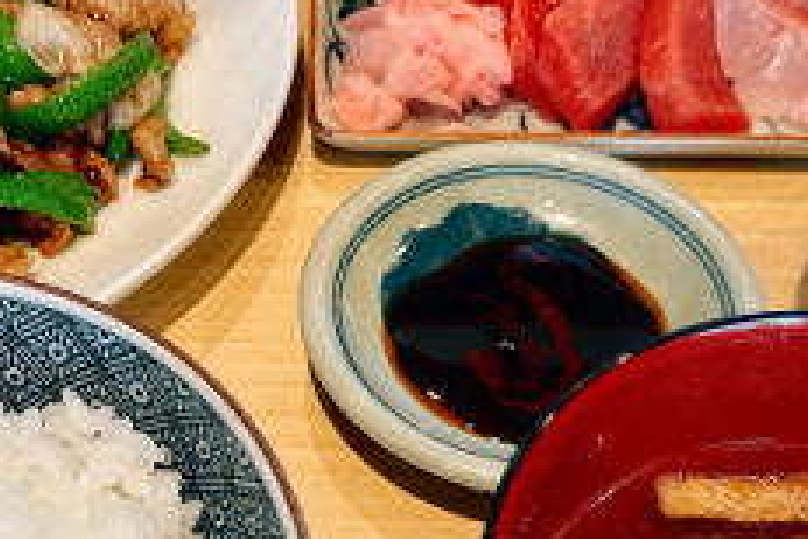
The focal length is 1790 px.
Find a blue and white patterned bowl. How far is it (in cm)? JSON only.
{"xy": [470, 215], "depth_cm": 41.6}
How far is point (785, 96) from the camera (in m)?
0.45
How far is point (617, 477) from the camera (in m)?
0.33
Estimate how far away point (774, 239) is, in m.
0.43
